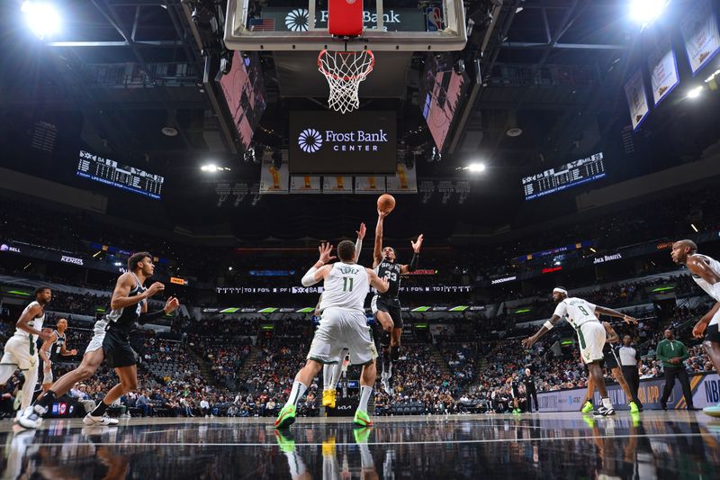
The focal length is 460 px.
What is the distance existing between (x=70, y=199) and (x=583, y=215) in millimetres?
34193

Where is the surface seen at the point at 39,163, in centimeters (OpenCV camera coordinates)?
(-1738, -414, 2483)

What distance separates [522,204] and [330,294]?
29.9 meters

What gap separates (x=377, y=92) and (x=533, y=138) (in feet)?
28.8

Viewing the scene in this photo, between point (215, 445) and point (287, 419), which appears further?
point (287, 419)

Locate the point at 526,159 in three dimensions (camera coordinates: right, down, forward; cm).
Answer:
(874, -419, 2398)

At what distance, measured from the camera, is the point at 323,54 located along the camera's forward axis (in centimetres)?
955

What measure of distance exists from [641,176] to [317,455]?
32.0m

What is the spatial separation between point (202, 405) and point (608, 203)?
27.1 meters

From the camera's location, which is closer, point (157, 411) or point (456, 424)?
point (456, 424)

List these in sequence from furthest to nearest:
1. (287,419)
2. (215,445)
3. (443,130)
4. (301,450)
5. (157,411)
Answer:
(157,411)
(443,130)
(287,419)
(215,445)
(301,450)

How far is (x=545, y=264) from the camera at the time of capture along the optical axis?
1278 inches

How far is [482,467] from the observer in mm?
1990

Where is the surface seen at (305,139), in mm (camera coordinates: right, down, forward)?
(-1842, -3411, 15508)

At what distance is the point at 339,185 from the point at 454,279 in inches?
781

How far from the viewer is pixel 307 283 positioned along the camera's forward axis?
4.82 metres

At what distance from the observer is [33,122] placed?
69.6 ft

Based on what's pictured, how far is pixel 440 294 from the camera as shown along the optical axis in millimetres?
37188

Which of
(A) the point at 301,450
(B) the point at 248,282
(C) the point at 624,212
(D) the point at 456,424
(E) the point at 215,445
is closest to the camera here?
(A) the point at 301,450

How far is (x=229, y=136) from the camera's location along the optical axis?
563 inches

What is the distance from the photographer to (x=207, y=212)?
32.0 meters

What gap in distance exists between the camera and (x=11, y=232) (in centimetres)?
2600

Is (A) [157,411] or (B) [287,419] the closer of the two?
(B) [287,419]
